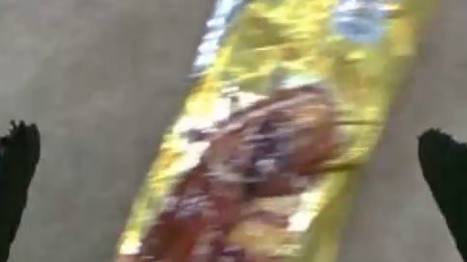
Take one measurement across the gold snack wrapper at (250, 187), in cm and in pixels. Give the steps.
True span ≈ 7.3 cm
Endpoints: (159, 149), (341, 225)
Span in the image = √((341 - 159)² + (225 - 149)²) = 197 px
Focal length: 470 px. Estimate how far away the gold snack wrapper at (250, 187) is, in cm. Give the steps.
Depth = focal length · true span / span in the image = 470 · 7.3 / 197 = 17.4 cm
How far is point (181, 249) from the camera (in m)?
0.173
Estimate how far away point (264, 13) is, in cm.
19.6
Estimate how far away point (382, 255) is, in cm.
18.2
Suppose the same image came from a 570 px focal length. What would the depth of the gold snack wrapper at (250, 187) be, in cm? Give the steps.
Depth = focal length · true span / span in the image = 570 · 7.3 / 197 = 21.1 cm
